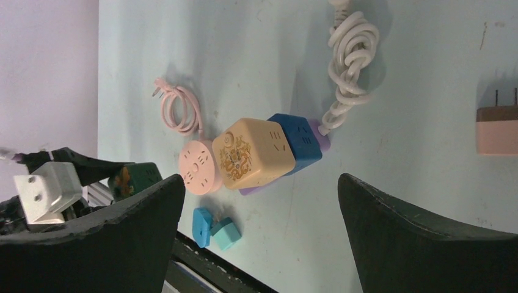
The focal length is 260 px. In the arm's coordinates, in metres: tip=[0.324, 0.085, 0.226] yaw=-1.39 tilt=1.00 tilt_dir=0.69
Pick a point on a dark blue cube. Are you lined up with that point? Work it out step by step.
Dark blue cube: at (295, 126)
Spot straight below the gripper: (370, 152)
Gap right in the image ≈ -0.065 m
Gap up in the image ≈ 0.033 m
Image right, in the arm's axes = (cos(yaw), sin(yaw)) = (cos(-1.39), sin(-1.39)) = (0.180, -0.984)
Image up, in the arm's axes = (-sin(yaw), cos(yaw)) = (0.984, 0.180)
Move = gap right * image right + gap up * image up = -0.065 * (0.180, -0.984) + 0.033 * (0.984, 0.180) = (0.021, 0.070) m
New position = tip + move = (0.324, 0.085) + (0.021, 0.070) = (0.345, 0.155) m
Length of the move = sqrt(0.021^2 + 0.070^2) = 0.073 m
Lined up (within 0.02 m)? 0.073 >= 0.02, so no
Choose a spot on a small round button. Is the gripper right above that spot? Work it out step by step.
Small round button: at (229, 137)
Spot straight below the gripper: (370, 152)
Gap right in the image ≈ -0.087 m
Gap up in the image ≈ 0.022 m
Image right, in the arm's axes = (cos(yaw), sin(yaw)) = (cos(-1.39), sin(-1.39)) = (0.180, -0.984)
Image up, in the arm's axes = (-sin(yaw), cos(yaw)) = (0.984, 0.180)
Move = gap right * image right + gap up * image up = -0.087 * (0.180, -0.984) + 0.022 * (0.984, 0.180) = (0.006, 0.090) m
New position = tip + move = (0.324, 0.085) + (0.006, 0.090) = (0.330, 0.175) m
Length of the move = sqrt(0.006^2 + 0.090^2) = 0.090 m
Lined up (within 0.02 m)? 0.090 >= 0.02, so no
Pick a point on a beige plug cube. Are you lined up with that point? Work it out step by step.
Beige plug cube: at (250, 148)
Spot straight below the gripper: (370, 152)
Gap right in the image ≈ -0.062 m
Gap up in the image ≈ 0.012 m
Image right, in the arm's axes = (cos(yaw), sin(yaw)) = (cos(-1.39), sin(-1.39)) = (0.180, -0.984)
Image up, in the arm's axes = (-sin(yaw), cos(yaw)) = (0.984, 0.180)
Move = gap right * image right + gap up * image up = -0.062 * (0.180, -0.984) + 0.012 * (0.984, 0.180) = (0.001, 0.063) m
New position = tip + move = (0.324, 0.085) + (0.001, 0.063) = (0.325, 0.148) m
Length of the move = sqrt(0.001^2 + 0.063^2) = 0.063 m
Lined up (within 0.02 m)? 0.063 >= 0.02, so no
